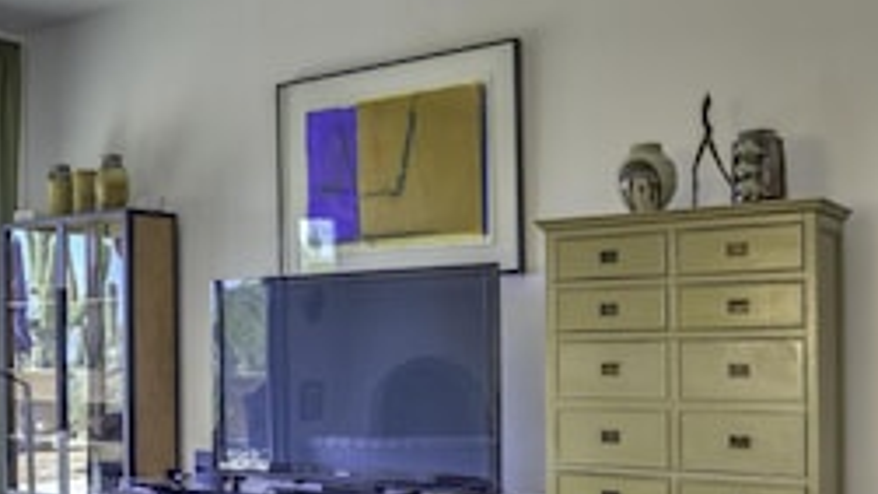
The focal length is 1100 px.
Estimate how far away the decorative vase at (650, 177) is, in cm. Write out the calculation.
Edges: (647, 141), (647, 213)
Real size ~ 24.7 cm
Size in the image = 213 - 141 = 72 px
Distance from the camera = focal length * real size / size in the image = 1100 * 24.7 / 72 = 377.4 cm
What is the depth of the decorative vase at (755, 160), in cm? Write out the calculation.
Edges: (758, 127), (758, 202)
Real size ~ 24.2 cm
Size in the image = 202 - 127 = 75 px
Distance from the camera = focal length * real size / size in the image = 1100 * 24.2 / 75 = 354.9 cm
